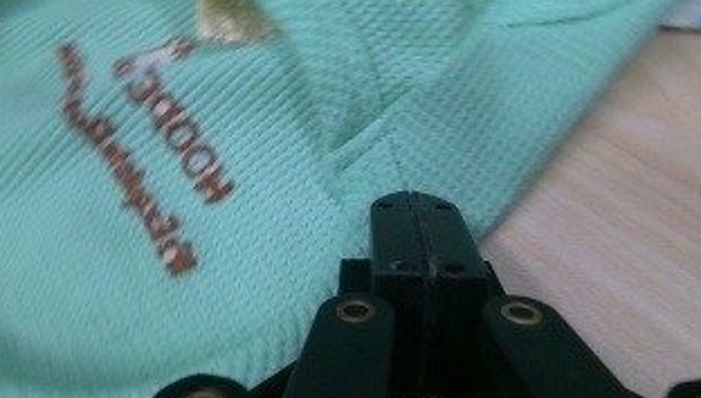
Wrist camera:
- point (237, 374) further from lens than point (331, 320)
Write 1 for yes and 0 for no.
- 1
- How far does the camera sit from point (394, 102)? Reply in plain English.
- Maybe 111 mm.
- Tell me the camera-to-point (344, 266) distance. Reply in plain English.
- 85 mm.
